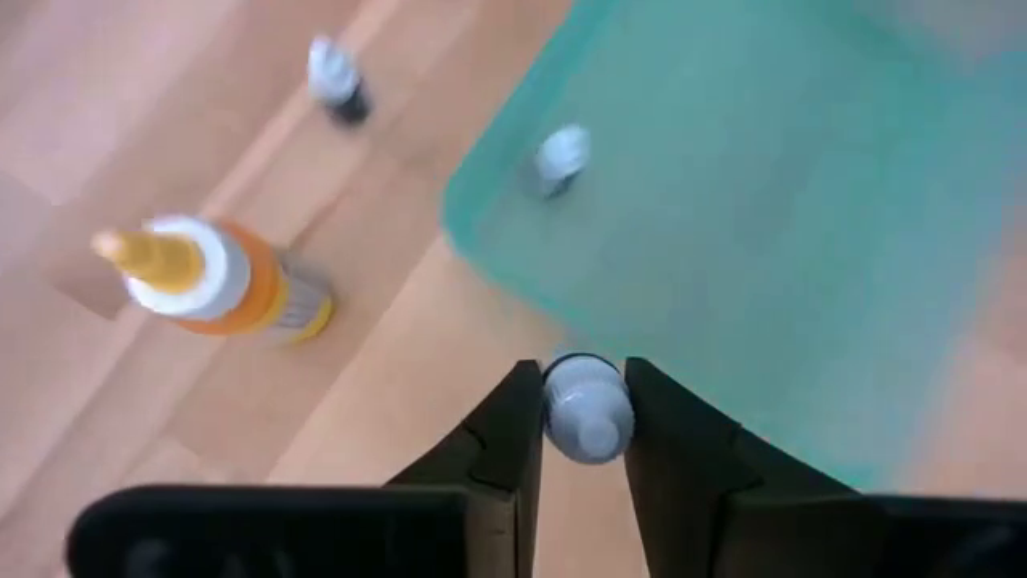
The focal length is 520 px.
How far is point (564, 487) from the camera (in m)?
0.23
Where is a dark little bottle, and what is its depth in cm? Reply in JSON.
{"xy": [336, 84], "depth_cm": 21.2}
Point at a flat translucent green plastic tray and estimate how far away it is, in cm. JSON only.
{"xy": [771, 225], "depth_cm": 25.4}
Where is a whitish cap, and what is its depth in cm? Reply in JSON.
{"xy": [586, 408], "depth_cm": 8.6}
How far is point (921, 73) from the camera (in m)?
0.28
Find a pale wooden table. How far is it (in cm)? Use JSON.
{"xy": [130, 97], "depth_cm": 22.7}
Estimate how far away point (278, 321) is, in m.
0.17
